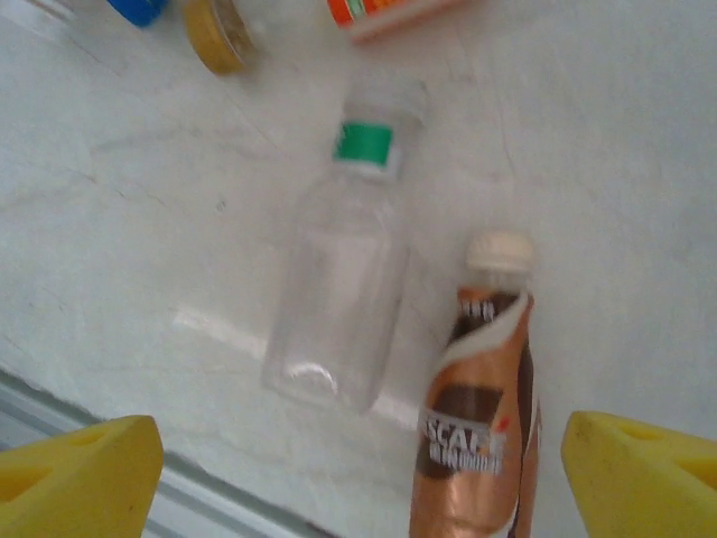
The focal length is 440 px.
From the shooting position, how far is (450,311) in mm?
247

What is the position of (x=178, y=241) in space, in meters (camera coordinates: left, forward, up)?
(0.108, 0.271, 0.018)

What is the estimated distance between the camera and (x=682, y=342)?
228 millimetres

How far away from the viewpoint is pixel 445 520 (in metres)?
0.20

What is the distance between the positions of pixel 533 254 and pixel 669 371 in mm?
101

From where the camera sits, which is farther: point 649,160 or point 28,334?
point 28,334

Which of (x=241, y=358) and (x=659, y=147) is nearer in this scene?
(x=659, y=147)

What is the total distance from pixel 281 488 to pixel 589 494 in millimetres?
231

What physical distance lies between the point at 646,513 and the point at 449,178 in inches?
7.62

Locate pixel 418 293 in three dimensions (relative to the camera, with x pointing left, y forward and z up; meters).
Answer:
(-0.037, 0.249, -0.013)

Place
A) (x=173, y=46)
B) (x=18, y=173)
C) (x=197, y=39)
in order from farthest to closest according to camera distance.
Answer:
(x=18, y=173) > (x=173, y=46) > (x=197, y=39)

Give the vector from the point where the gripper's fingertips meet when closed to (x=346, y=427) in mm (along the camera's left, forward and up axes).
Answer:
(5, 171, -59)

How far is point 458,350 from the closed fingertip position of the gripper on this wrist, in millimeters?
129

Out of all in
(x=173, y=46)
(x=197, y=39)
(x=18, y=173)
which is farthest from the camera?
(x=18, y=173)

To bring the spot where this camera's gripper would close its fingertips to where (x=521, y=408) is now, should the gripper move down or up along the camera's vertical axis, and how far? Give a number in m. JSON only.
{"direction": "down", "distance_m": 0.028}

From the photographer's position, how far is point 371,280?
0.20m

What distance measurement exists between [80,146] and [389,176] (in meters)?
0.20

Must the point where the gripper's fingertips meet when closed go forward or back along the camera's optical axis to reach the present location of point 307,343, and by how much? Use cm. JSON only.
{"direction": "forward", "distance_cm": 10.8}

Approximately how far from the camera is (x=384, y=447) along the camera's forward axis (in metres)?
0.26

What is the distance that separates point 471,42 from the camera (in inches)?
9.12

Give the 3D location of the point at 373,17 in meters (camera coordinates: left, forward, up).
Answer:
(-0.009, 0.202, 0.117)

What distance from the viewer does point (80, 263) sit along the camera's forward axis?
285mm

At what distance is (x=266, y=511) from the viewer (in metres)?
0.28

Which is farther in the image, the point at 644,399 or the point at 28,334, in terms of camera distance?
the point at 28,334

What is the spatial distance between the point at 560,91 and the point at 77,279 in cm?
31.0

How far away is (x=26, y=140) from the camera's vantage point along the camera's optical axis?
0.927 feet
